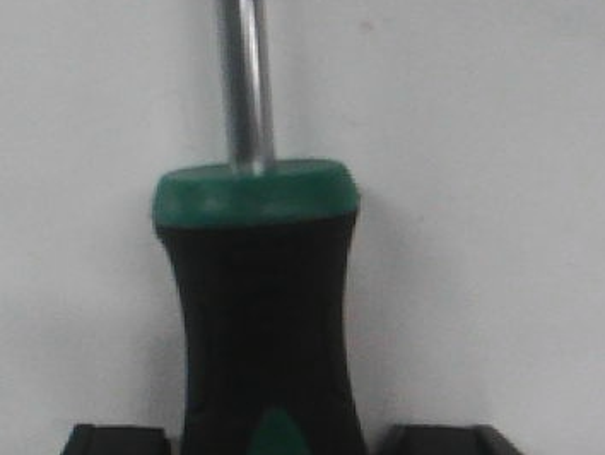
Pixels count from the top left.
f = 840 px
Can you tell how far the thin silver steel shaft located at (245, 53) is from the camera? 11 centimeters
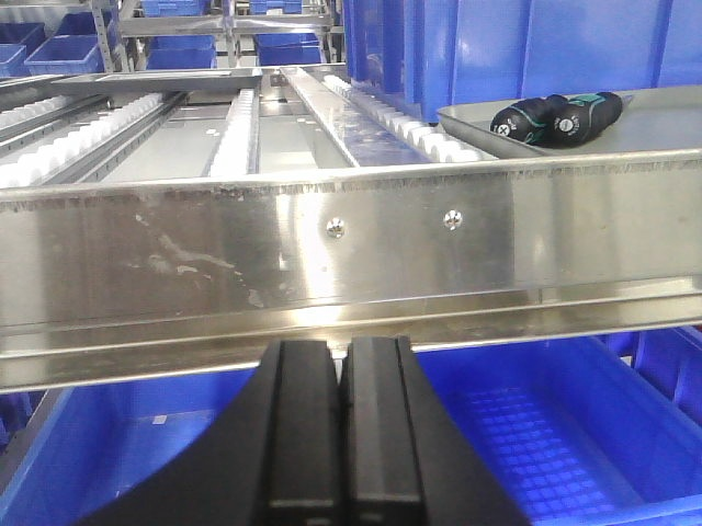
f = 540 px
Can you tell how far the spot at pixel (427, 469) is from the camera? 7 centimeters
